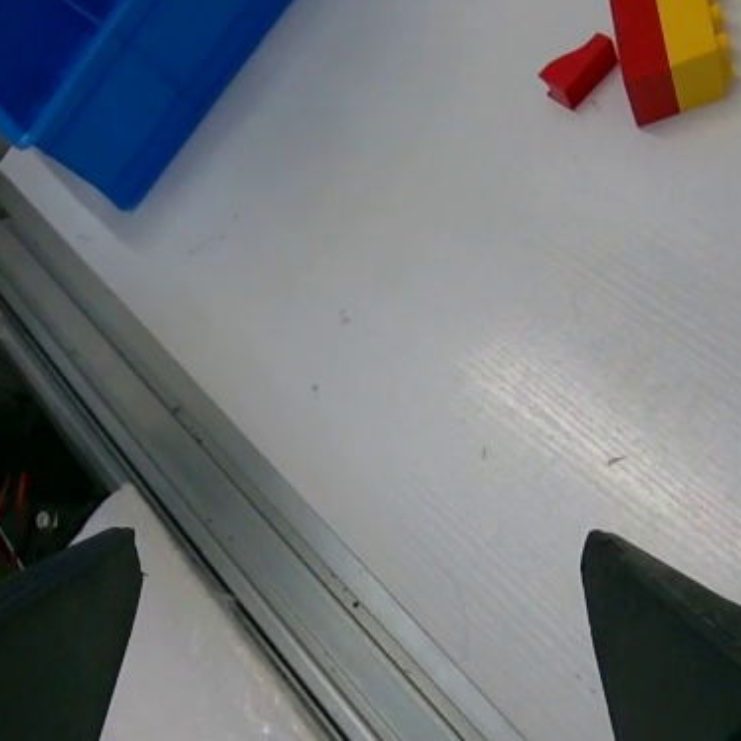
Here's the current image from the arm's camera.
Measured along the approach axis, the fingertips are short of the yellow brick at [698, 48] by 0.253 metres.
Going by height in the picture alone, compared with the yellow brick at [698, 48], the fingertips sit lower.
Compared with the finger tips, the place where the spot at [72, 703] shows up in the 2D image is lower.
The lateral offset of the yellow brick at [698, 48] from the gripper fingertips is 0.133 metres to the right.
